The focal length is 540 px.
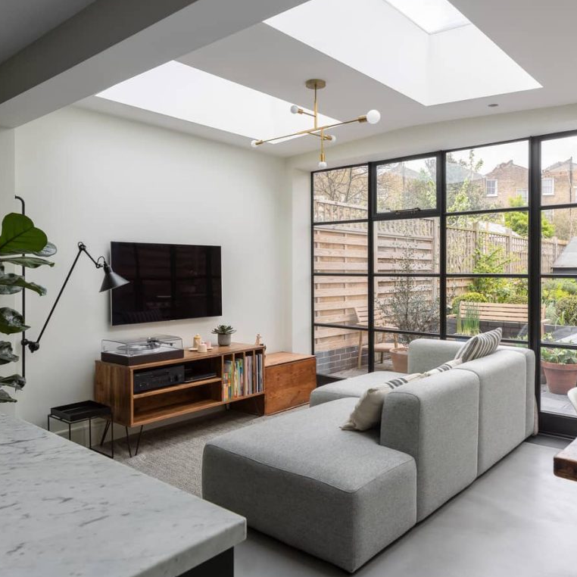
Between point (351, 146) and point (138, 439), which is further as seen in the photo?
point (351, 146)

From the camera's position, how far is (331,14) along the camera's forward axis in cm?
306

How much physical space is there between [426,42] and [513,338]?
8.02 feet

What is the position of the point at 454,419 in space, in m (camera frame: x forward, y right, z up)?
(2.96, 0.91, -0.72)

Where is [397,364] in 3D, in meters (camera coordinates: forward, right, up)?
(5.24, 1.05, -0.74)

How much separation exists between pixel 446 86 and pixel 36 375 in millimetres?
3580

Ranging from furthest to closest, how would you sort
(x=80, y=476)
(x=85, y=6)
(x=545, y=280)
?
(x=545, y=280) > (x=85, y=6) > (x=80, y=476)

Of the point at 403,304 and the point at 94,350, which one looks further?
the point at 403,304

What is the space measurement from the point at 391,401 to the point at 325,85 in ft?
6.88

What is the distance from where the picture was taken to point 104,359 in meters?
4.05

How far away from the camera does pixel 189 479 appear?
11.3ft

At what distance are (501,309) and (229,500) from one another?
2.93 metres

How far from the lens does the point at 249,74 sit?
3.38 m

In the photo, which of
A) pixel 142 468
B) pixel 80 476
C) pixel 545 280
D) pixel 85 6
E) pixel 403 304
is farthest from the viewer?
pixel 403 304

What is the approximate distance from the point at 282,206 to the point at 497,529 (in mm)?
3767

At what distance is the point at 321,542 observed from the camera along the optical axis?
2400mm

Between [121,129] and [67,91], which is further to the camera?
[121,129]

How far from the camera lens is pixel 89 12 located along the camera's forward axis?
240 cm

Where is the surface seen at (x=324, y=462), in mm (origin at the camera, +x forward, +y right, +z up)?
(2533, 167, -814)

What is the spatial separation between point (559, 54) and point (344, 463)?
8.24 ft

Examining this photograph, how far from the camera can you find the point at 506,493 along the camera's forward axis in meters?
3.19

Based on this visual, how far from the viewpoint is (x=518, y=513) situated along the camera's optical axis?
2.93 metres

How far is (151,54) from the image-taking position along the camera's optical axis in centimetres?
240
